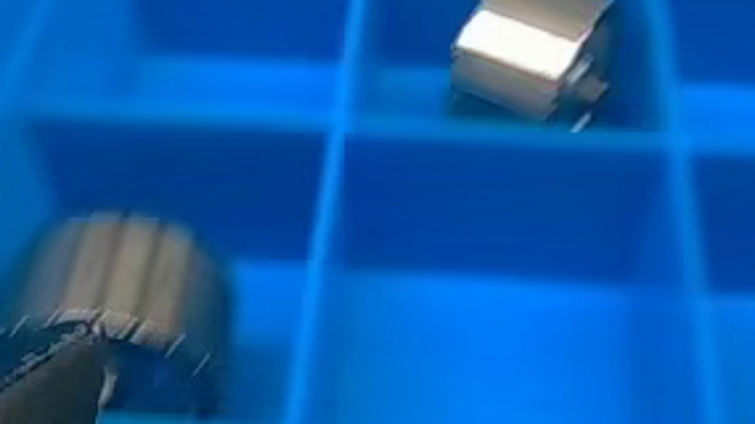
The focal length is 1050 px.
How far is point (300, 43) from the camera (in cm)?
20.9
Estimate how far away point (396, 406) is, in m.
0.166
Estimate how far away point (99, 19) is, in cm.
19.1
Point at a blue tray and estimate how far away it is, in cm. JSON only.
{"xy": [517, 372], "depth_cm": 16.8}
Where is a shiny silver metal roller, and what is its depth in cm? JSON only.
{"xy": [128, 279], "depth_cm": 14.5}
